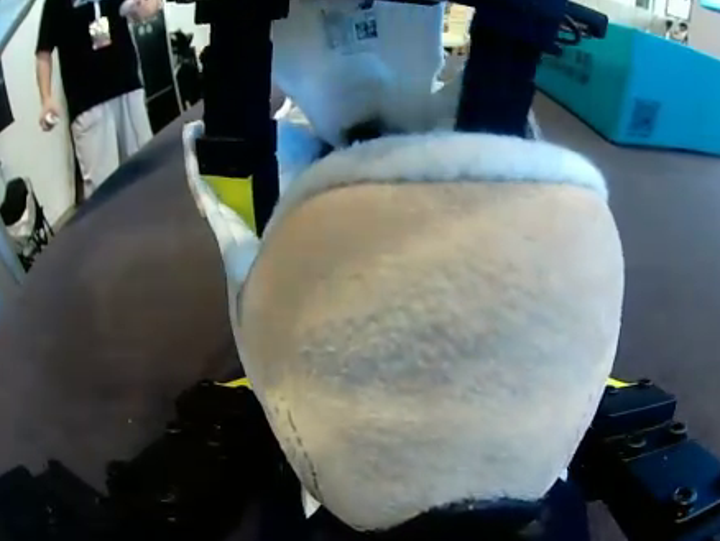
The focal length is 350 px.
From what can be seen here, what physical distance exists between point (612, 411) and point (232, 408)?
0.089 meters

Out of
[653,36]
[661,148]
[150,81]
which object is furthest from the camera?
[150,81]

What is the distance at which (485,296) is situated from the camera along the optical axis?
52mm

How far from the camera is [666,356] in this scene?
11.8 centimetres

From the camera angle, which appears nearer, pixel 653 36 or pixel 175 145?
pixel 653 36

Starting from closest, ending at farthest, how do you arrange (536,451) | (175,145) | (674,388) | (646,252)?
1. (536,451)
2. (674,388)
3. (646,252)
4. (175,145)

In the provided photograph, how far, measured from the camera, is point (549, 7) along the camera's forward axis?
56 millimetres

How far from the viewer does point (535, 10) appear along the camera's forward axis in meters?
0.058

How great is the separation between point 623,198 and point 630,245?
0.227ft

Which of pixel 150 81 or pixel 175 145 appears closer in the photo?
pixel 175 145

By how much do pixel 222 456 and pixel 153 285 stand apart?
0.183 m

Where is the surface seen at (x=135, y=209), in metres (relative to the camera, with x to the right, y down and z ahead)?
(-0.226, -0.052, 0.287)

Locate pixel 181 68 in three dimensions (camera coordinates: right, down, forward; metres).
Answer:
(-1.863, -1.867, 2.648)

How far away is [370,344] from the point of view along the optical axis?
5.4 centimetres

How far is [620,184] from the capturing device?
9.15 inches

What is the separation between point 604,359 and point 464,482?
3.6 cm

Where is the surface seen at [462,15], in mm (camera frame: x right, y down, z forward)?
(740, -2064, 2158)

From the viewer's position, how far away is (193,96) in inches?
115.90

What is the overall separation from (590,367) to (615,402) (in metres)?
0.024

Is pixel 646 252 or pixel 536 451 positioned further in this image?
pixel 646 252

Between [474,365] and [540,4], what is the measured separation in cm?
8.3

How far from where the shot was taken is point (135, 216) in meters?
0.278

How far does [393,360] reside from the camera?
53mm
